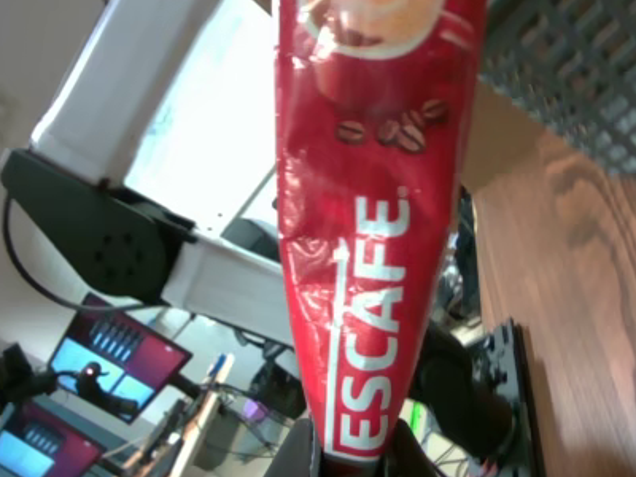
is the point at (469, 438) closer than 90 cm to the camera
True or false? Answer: True
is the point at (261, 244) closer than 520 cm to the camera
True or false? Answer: True
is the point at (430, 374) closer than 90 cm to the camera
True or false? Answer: True
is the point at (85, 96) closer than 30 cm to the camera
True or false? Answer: False
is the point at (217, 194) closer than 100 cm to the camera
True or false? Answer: False
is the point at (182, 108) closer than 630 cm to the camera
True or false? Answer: True
